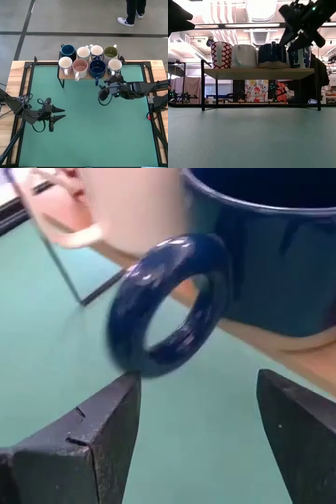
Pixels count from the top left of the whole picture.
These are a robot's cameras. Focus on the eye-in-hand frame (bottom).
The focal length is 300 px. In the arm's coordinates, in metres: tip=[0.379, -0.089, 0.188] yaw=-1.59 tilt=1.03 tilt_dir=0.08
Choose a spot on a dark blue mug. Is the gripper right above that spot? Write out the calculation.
Dark blue mug: pixel (310, 252)
Where the gripper would land: (226, 496)
Error right in the picture ~ 0.040 m
Error up in the picture ~ 0.036 m
Picture right, in the arm's axes = (cos(yaw), sin(yaw)) = (cos(-1.59), sin(-1.59)) = (-0.019, -1.000)
Picture up, in the arm's axes = (-sin(yaw), cos(yaw)) = (1.000, -0.019)
Move = error right * picture right + error up * picture up = 0.040 * (-0.019, -1.000) + 0.036 * (1.000, -0.019) = (0.035, -0.041) m
New position = tip + move = (0.379, -0.089) + (0.035, -0.041) = (0.414, -0.130) m
Distance to move = sqrt(0.035**2 + (-0.041)**2) = 0.054 m
Lined up (within 0.02 m)? 0.054 >= 0.02, so no
